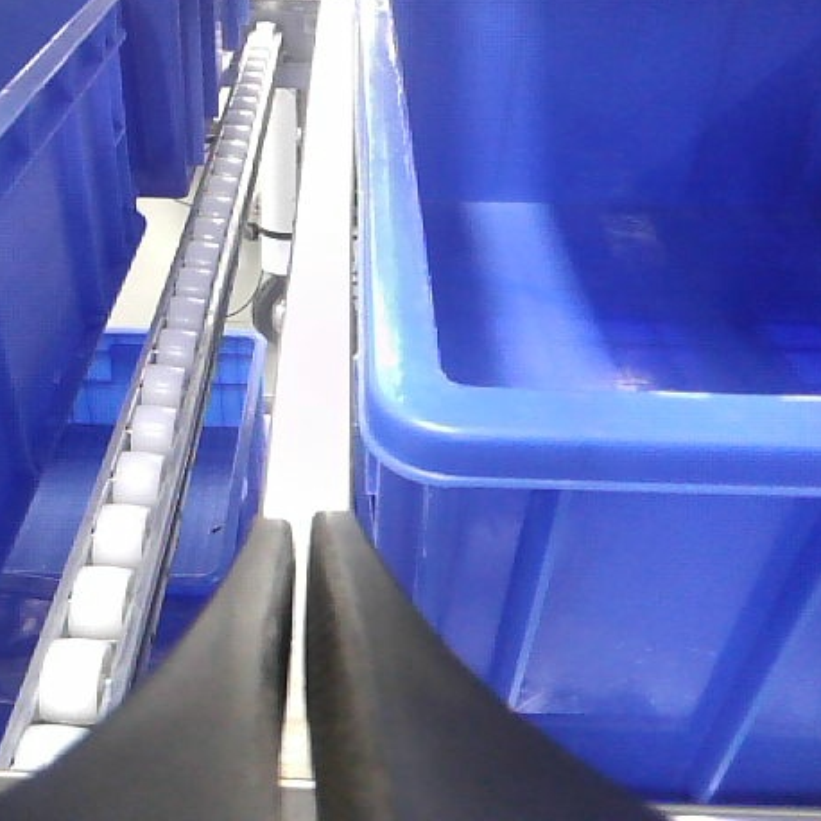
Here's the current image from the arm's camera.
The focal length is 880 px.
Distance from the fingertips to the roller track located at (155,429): 285 mm.
